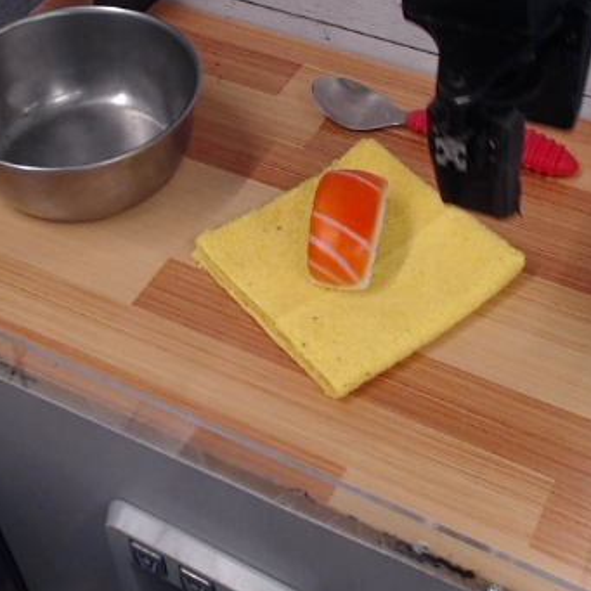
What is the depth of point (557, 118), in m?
0.40
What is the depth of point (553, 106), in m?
0.40
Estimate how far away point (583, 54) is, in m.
0.37
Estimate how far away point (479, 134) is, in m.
0.33
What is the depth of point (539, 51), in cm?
36.1
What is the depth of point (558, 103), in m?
0.39
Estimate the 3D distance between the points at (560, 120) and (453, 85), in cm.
9.7
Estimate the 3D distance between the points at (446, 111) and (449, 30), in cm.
2.7
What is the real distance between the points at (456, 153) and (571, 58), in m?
0.08
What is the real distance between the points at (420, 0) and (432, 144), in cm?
4.7
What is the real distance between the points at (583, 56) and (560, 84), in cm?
1.5
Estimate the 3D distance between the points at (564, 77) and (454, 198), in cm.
6.3
